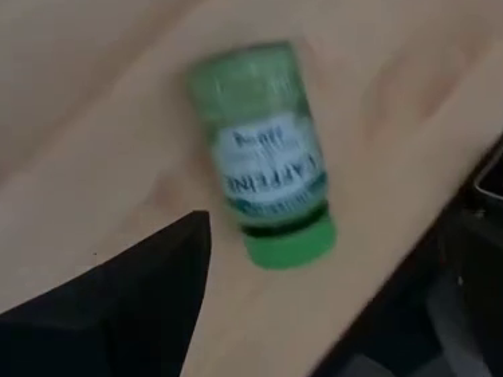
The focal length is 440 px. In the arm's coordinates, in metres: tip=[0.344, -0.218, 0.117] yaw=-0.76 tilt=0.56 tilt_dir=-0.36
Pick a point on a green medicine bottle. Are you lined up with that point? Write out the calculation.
Green medicine bottle: pixel (246, 86)
Where the gripper would land: (191, 167)
Error right in the image ≈ 0.009 m
Error up in the image ≈ 0.037 m
Image right, in the arm's axes = (cos(yaw), sin(yaw)) = (cos(-0.76), sin(-0.76)) = (0.725, -0.689)
Image up, in the arm's axes = (-sin(yaw), cos(yaw)) = (0.689, 0.725)
Move = error right × image right + error up × image up = 0.009 × (0.725, -0.689) + 0.037 × (0.689, 0.725) = (0.032, 0.021) m
Goal = tip + move = (0.344, -0.218) + (0.032, 0.021) = (0.376, -0.197) m
Distance to move = √(0.032² + 0.021²) = 0.038 m
Lined up (within 0.02 m)? 0.038 ≥ 0.02, so no
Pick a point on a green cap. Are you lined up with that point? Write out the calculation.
Green cap: pixel (287, 251)
Where the gripper would land: (191, 167)
Error right in the image ≈ 0.030 m
Error up in the image ≈ -0.035 m
Image right, in the arm's axes = (cos(yaw), sin(yaw)) = (cos(-0.76), sin(-0.76)) = (0.725, -0.689)
Image up, in the arm's axes = (-sin(yaw), cos(yaw)) = (0.689, 0.725)
Move = error right × image right + error up × image up = 0.030 × (0.725, -0.689) + (-0.035) × (0.689, 0.725) = (-0.002, -0.046) m
Goal = tip + move = (0.344, -0.218) + (-0.002, -0.046) = (0.342, -0.264) m
Distance to move = √((-0.002)² + (-0.046)²) = 0.046 m
Lined up (within 0.02 m)? 0.046 ≥ 0.02, so no
